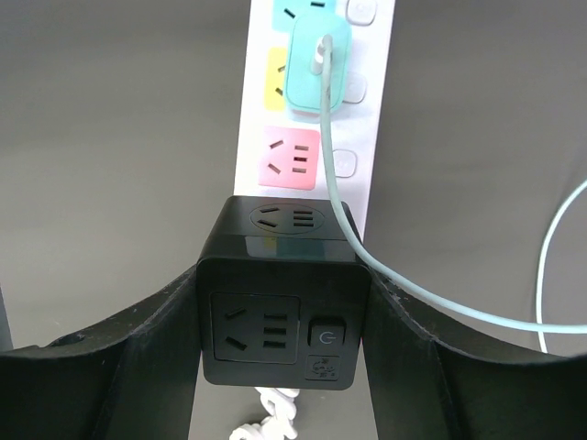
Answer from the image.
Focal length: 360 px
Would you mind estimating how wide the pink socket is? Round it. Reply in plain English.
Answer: Close to 3 cm.
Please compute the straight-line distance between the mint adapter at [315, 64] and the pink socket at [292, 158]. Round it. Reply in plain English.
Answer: They're about 6 cm apart.
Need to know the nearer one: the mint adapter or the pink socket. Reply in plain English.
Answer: the mint adapter
